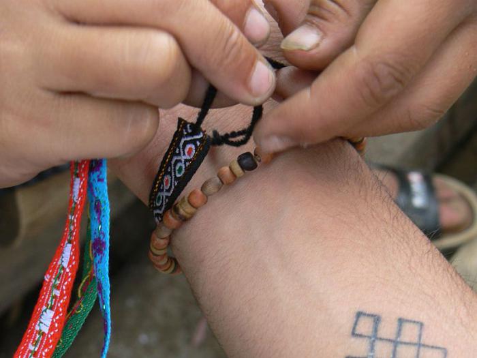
Input: Could you tell me the width of the colorful woven band at (178, 166)? (in m) Reply in plain English.
Output: Around 0.010 m, I'd say.
